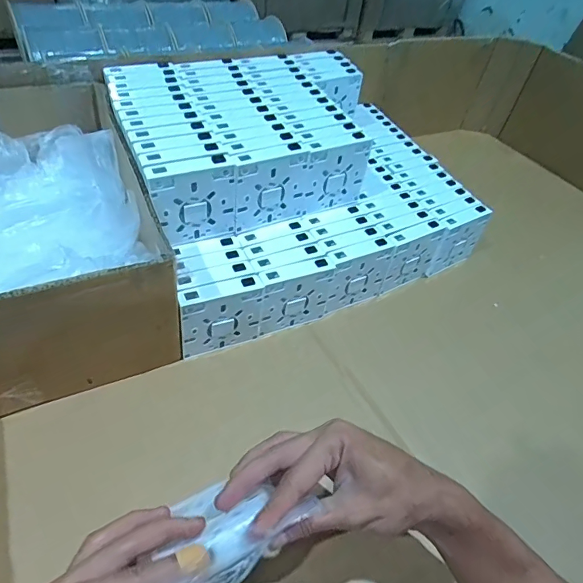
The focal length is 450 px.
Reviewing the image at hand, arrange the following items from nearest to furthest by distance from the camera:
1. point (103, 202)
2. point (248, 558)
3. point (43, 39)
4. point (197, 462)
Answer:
point (248, 558), point (197, 462), point (103, 202), point (43, 39)

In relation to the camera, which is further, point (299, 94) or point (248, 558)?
point (299, 94)

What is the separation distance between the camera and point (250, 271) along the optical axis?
1.518ft

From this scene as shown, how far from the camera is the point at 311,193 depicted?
0.521 metres

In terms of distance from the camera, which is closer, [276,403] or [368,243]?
[276,403]

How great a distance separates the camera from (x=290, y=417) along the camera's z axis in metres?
0.466

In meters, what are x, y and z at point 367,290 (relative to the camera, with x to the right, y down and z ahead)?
(0.096, -0.002, 0.564)

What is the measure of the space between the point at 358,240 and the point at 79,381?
0.332m

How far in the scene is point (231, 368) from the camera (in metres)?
0.484

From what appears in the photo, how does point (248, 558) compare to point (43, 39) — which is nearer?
point (248, 558)

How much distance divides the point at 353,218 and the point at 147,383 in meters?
0.306

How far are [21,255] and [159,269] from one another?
162 millimetres

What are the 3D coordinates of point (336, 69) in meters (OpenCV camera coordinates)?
(0.064, -0.313, 0.632)

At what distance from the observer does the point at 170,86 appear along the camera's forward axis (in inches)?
20.66

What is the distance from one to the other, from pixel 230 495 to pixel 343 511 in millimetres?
81

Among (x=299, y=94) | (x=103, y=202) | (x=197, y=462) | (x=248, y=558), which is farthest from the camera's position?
(x=299, y=94)

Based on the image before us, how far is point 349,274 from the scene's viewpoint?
0.520 meters

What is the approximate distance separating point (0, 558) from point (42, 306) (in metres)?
0.192

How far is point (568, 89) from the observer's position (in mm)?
816

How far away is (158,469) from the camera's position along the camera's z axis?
1.419 feet

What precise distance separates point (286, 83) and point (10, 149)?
0.340 m

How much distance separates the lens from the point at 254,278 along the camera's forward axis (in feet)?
1.496

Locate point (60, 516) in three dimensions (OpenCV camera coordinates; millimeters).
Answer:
(-195, 190, 378)
